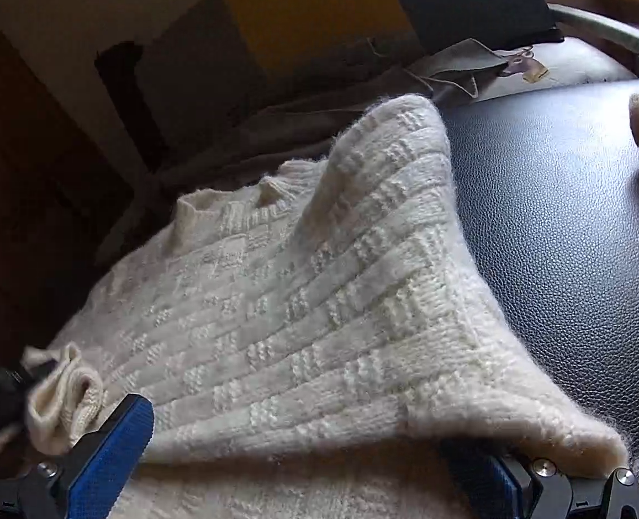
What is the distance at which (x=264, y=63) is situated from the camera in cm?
68.4

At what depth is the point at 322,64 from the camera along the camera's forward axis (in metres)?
0.659

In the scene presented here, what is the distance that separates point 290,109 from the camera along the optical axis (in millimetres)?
655

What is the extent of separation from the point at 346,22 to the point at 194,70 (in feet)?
1.284

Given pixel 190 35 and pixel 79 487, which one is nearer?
pixel 79 487

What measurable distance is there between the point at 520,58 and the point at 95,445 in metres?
0.739

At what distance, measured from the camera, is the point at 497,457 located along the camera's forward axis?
7.2 cm

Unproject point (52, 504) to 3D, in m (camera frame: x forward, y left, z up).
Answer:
(0.040, 0.056, -0.051)

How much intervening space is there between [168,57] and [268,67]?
293 millimetres

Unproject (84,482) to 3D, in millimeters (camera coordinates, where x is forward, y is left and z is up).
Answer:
(53, 57, -53)

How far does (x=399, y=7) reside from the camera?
1.851 feet

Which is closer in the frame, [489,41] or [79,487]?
[79,487]

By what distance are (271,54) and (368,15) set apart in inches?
9.38

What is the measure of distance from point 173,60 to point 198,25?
0.117 m

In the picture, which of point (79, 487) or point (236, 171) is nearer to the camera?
point (79, 487)

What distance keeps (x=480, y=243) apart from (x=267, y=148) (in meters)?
0.552

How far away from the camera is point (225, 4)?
0.631 metres

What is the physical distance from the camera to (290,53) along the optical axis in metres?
0.662

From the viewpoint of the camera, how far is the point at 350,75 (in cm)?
65.6

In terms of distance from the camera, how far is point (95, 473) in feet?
0.195

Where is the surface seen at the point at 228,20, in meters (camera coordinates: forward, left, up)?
(0.648, 0.204, 0.588)
